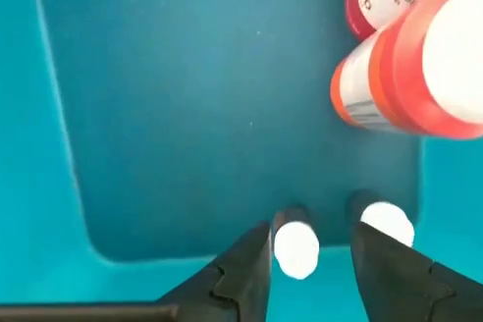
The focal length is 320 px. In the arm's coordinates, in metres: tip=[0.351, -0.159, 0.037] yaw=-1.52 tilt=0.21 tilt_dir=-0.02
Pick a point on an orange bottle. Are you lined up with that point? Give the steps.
Orange bottle: at (432, 83)
Spot straight below the gripper: (308, 222)
Error right in the image ≈ 0.020 m
Error up in the image ≈ 0.044 m
Image right, in the arm's axes = (cos(yaw), sin(yaw)) = (cos(-1.52), sin(-1.52)) = (0.051, -0.999)
Image up, in the arm's axes = (-sin(yaw), cos(yaw)) = (0.999, 0.051)
Move = error right × image right + error up × image up = 0.020 × (0.051, -0.999) + 0.044 × (0.999, 0.051) = (0.045, -0.018) m
New position = tip + move = (0.351, -0.159) + (0.045, -0.018) = (0.396, -0.177) m
Distance to move = √(0.045² + (-0.018)²) = 0.048 m
Lined up (within 0.02 m)? 0.048 ≥ 0.02, so no
